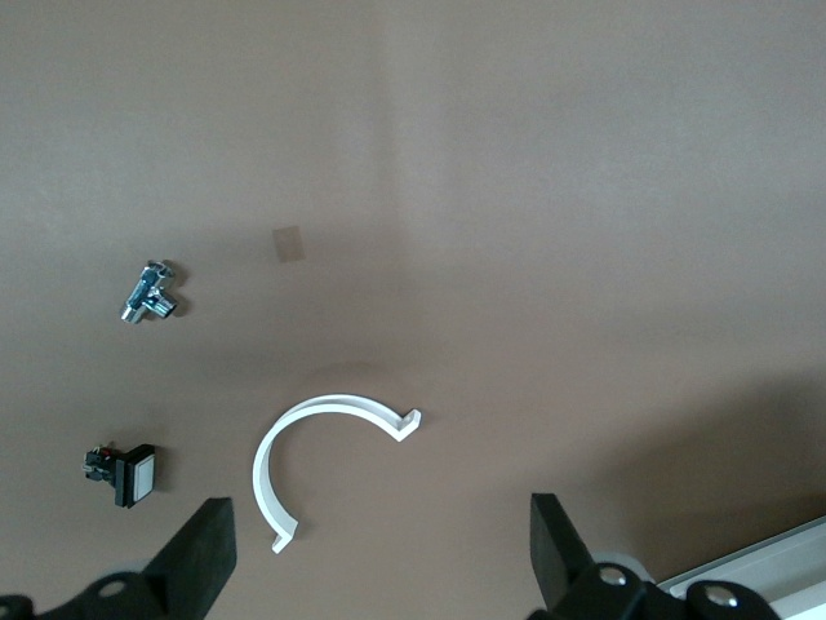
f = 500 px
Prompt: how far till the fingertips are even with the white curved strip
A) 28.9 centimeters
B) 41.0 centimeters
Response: A) 28.9 centimeters

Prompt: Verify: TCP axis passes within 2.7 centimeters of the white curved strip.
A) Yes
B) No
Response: B) No

